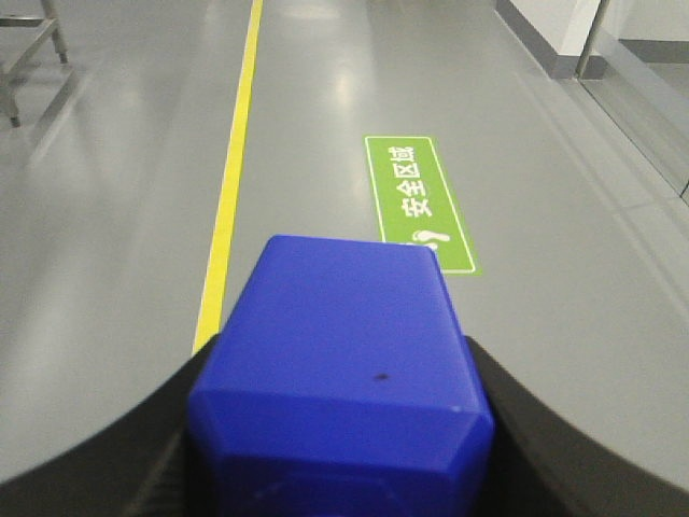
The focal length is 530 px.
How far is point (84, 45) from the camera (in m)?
2.603
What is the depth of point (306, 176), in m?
1.899
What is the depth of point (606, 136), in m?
2.238
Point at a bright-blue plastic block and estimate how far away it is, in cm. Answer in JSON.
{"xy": [338, 401], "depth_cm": 8.5}
